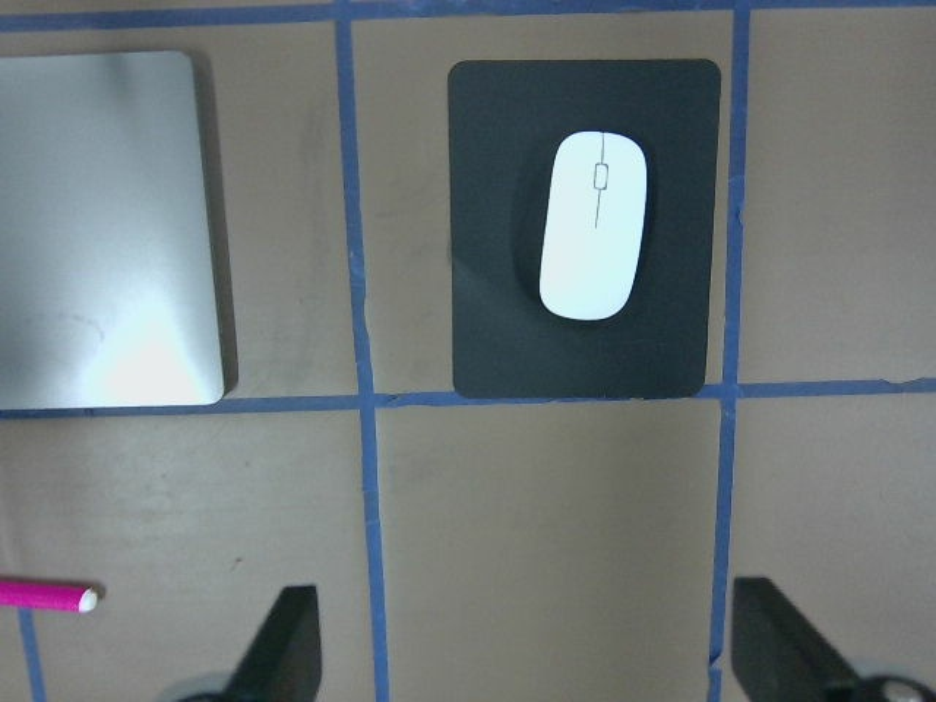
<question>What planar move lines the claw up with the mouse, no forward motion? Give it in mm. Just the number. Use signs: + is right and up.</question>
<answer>(+61, +114)</answer>
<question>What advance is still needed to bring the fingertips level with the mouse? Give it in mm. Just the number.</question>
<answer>255</answer>
